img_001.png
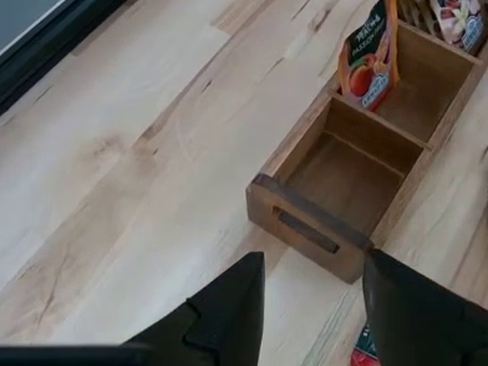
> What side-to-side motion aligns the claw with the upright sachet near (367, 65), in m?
0.045 right
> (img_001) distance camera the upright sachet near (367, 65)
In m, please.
0.255
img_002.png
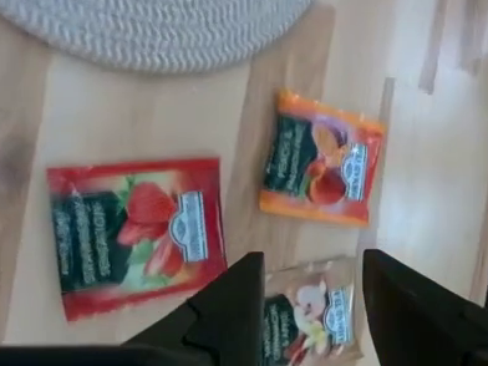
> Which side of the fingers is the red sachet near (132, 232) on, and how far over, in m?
0.076 left
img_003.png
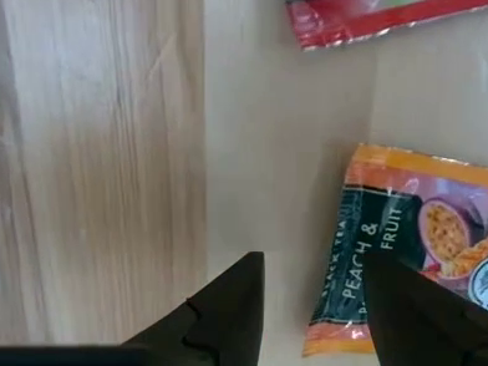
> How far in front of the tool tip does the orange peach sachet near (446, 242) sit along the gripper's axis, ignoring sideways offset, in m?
0.011
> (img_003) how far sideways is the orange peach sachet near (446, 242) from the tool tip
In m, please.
0.039 right
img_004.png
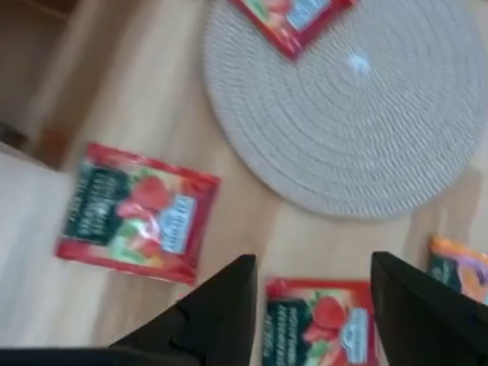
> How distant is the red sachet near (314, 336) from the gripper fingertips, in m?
0.146
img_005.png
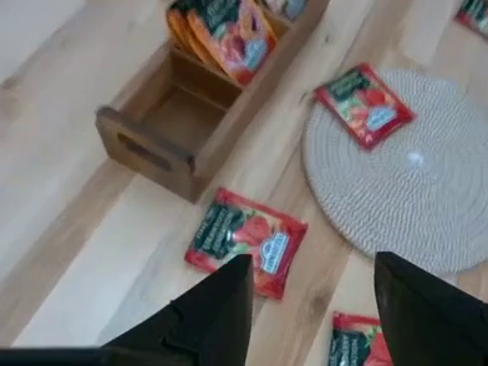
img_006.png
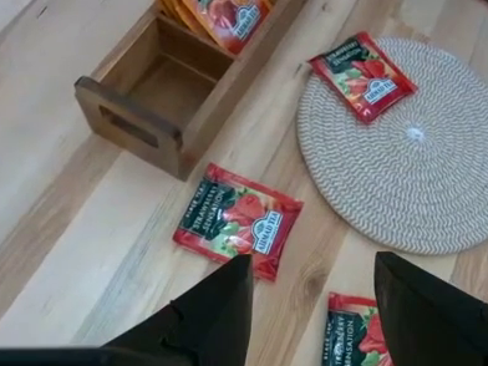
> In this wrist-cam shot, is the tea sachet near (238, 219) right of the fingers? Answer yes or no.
No
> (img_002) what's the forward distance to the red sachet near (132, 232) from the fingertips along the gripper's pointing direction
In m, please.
0.067
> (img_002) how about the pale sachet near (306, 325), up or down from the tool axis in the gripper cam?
down
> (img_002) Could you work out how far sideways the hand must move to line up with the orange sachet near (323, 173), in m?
0.014 right
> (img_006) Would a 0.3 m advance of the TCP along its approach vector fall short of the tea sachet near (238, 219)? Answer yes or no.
No
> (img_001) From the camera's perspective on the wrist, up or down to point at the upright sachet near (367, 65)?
up
